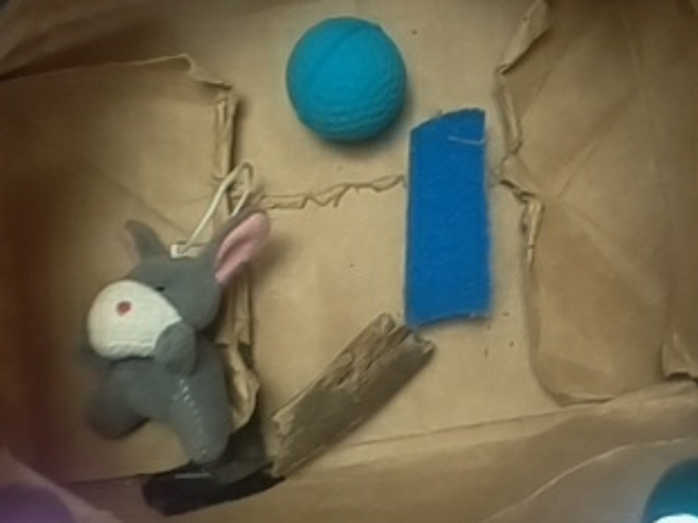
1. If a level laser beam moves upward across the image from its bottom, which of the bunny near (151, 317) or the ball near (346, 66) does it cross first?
the bunny
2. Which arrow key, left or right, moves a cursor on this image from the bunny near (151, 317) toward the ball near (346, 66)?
right
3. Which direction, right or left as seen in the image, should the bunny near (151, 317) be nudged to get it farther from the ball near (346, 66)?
left
